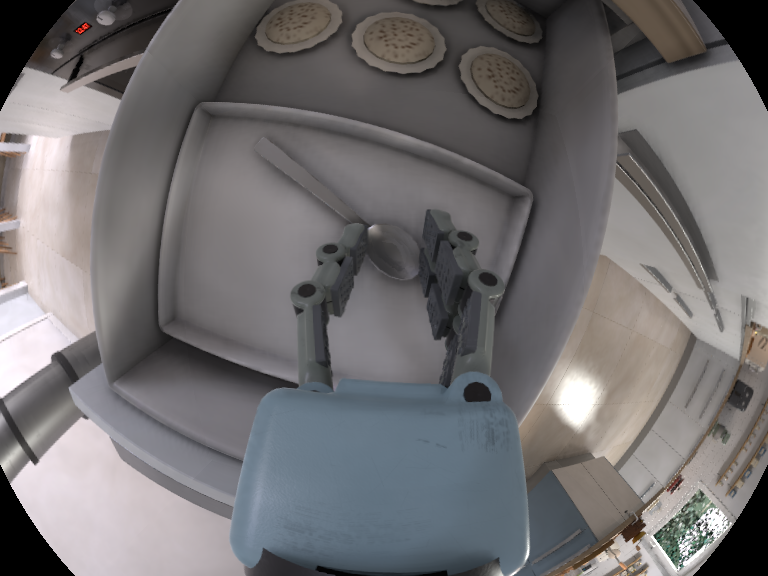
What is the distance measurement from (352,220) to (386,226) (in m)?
0.021

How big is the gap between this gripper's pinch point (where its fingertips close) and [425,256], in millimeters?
19

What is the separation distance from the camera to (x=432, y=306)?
0.419ft

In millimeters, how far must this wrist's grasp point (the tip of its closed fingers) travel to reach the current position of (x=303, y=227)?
65

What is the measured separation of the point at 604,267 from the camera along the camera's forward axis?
3.281 ft

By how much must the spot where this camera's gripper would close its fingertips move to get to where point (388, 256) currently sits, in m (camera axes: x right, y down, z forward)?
(-0.003, 0.004, 0.014)

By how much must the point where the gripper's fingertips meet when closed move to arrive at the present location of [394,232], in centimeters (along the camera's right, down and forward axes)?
(0.0, -1.0, 0.8)

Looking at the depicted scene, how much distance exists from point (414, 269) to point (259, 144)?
0.422ft

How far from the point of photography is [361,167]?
0.509 ft

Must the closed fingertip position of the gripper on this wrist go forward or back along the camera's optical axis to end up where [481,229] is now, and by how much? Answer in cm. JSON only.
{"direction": "forward", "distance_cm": 2.7}

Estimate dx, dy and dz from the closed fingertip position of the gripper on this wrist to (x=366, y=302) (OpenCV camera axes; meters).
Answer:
(-0.018, 0.034, 0.034)

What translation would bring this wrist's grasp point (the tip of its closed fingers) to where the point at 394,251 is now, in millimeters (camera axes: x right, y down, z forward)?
(1, 1, 14)

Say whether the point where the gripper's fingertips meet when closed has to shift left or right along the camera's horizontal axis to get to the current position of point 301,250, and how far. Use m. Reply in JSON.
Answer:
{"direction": "left", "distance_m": 0.062}

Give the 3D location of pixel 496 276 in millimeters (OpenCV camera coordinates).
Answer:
(44, -4, 93)

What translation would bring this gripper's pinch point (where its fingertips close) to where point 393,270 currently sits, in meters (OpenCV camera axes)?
(0.000, 0.013, 0.014)

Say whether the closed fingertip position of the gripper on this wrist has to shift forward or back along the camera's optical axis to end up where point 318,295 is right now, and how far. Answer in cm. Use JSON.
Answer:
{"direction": "back", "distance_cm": 4.4}

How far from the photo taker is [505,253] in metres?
0.166

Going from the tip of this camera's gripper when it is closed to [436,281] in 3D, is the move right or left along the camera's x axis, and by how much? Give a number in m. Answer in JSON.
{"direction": "right", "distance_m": 0.023}

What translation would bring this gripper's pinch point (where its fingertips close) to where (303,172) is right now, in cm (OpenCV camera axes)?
(-5.5, -4.7, -0.6)
